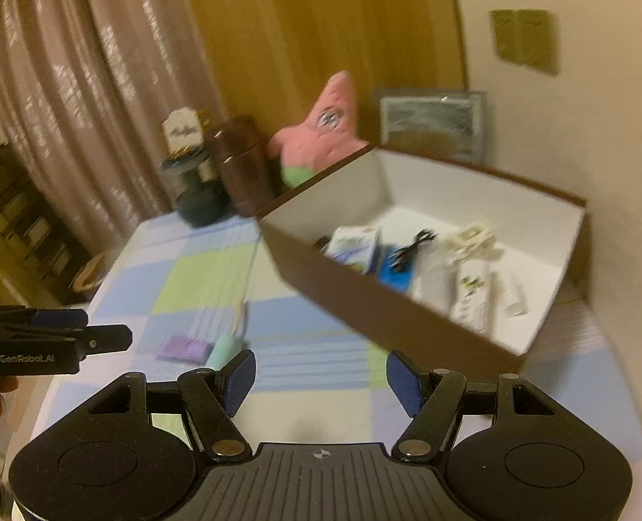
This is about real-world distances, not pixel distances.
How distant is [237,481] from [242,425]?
30.2cm

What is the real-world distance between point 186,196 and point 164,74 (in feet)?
3.483

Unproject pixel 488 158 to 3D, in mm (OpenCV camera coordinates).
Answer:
(335, -209, 554)

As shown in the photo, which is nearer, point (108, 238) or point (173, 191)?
point (173, 191)

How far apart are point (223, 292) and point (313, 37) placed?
49.7 cm

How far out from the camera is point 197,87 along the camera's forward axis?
1283mm

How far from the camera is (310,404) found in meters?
0.309

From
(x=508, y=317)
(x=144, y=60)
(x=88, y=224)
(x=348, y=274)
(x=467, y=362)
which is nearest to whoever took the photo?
(x=467, y=362)

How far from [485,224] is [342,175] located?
8.83 inches

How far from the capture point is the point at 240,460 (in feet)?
0.172

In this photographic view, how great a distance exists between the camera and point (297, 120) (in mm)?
604

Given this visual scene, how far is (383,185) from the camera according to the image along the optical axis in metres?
0.531

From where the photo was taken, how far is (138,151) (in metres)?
1.432

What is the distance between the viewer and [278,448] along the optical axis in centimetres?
5.6

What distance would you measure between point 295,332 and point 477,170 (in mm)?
318

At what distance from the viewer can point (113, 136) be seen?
134.1 centimetres

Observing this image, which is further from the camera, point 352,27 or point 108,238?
point 108,238

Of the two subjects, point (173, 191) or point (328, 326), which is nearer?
point (328, 326)

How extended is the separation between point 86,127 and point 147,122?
417 millimetres

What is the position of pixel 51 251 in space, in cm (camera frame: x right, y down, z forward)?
(-190.3, -10.5, 165.0)

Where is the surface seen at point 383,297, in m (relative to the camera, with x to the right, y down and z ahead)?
(0.052, 0.031, 0.263)

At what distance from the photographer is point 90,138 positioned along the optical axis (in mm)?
1341

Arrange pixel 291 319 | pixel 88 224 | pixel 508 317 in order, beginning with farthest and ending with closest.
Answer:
pixel 88 224, pixel 291 319, pixel 508 317
